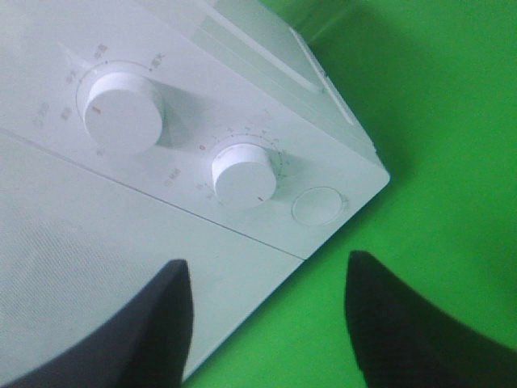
the white knob near (123, 117) left/right of gripper:
left
the round button near (318, 205) left/right from fingers:
right: 4.2 cm
forward reach from the gripper tips to the white knob near (123, 117):
9.4 cm
